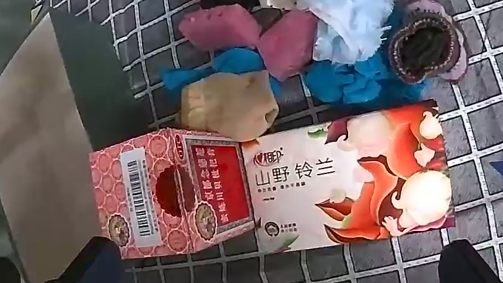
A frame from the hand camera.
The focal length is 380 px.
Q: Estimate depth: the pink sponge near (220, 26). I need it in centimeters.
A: Roughly 32.5 cm.
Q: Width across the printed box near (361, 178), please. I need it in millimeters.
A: Roughly 82 mm.
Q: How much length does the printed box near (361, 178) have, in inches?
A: Roughly 5.4 in.
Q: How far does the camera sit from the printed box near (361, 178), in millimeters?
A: Roughly 243 mm.
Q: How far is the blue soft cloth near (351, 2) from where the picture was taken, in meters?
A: Roughly 0.246 m.
